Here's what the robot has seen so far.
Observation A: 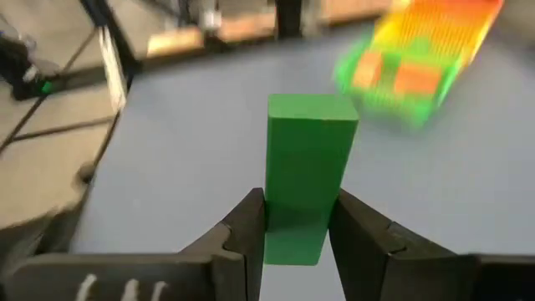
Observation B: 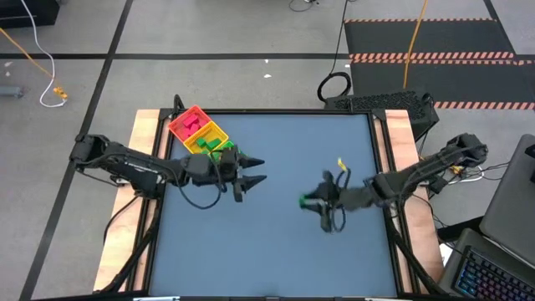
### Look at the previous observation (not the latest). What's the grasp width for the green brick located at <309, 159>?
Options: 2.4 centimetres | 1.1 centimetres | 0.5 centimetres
2.4 centimetres

